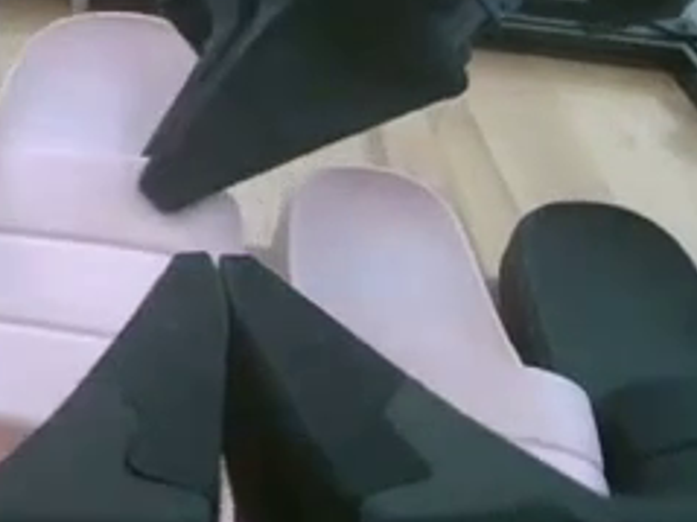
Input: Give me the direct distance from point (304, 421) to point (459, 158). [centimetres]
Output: 50.3 cm
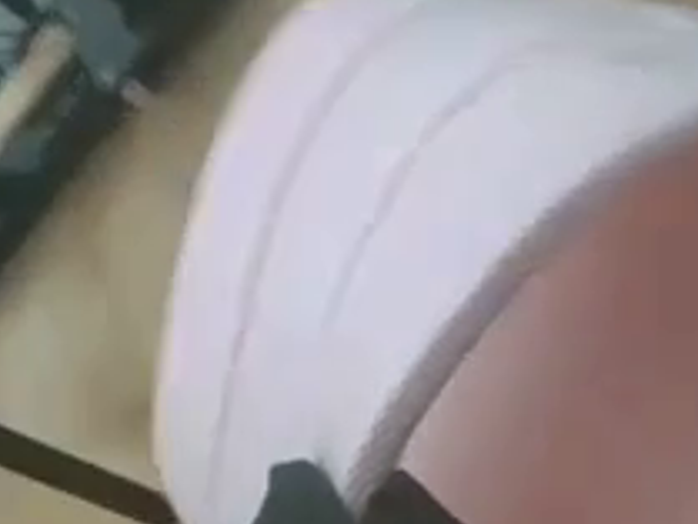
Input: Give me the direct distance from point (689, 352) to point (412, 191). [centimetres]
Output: 4.3 cm
